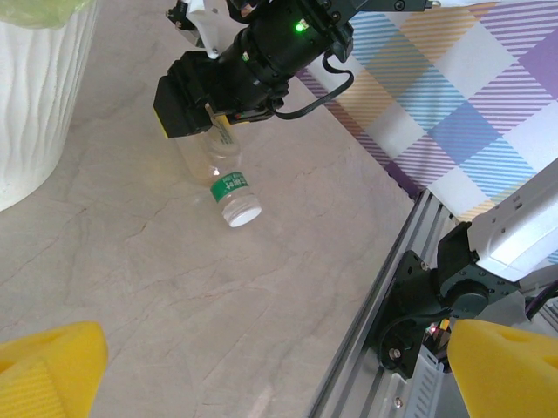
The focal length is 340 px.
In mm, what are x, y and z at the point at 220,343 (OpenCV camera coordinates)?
(-50, 123, 314)

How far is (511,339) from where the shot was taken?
3.03 inches

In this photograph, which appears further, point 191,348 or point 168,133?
point 168,133

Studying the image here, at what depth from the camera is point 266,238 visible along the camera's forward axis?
40.8 centimetres

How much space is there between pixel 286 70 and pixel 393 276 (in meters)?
0.340

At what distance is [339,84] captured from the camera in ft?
2.300

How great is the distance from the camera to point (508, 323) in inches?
23.38

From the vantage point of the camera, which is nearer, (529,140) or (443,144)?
(529,140)

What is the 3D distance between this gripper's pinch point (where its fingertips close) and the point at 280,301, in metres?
0.287

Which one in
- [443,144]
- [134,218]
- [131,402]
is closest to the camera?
[131,402]

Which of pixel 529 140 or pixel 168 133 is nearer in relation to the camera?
pixel 168 133

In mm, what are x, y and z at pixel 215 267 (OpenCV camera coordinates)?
(-60, 59, 352)

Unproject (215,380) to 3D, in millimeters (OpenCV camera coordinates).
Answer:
(-50, 148, 295)

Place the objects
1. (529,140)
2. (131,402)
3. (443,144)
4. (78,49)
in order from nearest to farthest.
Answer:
(78,49) → (131,402) → (529,140) → (443,144)

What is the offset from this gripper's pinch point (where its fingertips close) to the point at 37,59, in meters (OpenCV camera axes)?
(-0.125, -0.114, 0.085)

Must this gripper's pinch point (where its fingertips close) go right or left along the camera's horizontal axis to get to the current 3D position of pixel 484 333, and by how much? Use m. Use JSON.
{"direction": "right", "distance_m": 0.048}

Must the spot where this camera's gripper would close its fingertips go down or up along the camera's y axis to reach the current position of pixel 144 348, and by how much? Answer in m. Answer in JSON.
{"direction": "down", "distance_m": 0.078}

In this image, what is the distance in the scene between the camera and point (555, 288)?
640 millimetres

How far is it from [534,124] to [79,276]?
68.7cm

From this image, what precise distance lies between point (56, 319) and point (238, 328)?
15.4 cm

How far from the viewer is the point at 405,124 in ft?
2.199

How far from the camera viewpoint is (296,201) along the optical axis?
0.471 m

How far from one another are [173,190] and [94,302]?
0.466 feet

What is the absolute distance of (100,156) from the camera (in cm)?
34.6

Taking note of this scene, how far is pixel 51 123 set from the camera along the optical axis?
0.785ft

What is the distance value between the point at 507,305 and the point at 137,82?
72.0 cm

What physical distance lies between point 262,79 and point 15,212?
0.767 ft
